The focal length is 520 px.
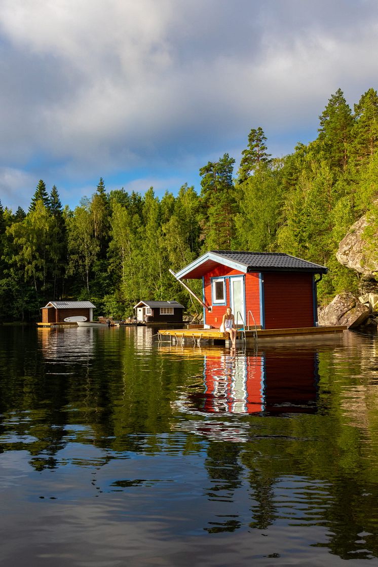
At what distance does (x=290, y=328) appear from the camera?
85.5 ft

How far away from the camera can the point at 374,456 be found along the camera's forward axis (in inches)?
223

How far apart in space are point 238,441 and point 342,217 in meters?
39.7

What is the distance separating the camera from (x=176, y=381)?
40.0 feet

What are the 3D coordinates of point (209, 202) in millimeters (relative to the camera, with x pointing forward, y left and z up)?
(78000, -2990, 12037)

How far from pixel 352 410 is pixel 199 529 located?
16.4ft

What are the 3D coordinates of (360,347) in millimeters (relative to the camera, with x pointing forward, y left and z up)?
(21969, -7218, -2687)

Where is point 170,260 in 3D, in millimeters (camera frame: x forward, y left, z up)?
(69438, 2460, 3100)

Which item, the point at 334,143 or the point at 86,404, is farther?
the point at 334,143

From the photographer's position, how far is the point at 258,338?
2423 centimetres

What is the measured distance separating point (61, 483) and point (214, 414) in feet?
11.4

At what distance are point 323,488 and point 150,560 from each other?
76.5 inches

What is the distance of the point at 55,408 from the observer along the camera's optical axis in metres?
9.20

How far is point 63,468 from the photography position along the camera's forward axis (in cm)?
552

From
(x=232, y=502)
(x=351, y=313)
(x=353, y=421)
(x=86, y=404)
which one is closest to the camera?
(x=232, y=502)

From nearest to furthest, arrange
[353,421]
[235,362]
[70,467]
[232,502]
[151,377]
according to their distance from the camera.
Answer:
1. [232,502]
2. [70,467]
3. [353,421]
4. [151,377]
5. [235,362]

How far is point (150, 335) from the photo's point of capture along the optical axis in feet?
129

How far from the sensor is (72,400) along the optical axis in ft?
32.7

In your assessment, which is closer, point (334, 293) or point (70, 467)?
point (70, 467)

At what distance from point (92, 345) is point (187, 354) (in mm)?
9383

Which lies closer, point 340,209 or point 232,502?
point 232,502

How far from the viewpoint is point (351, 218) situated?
42.9 metres

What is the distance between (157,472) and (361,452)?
232cm
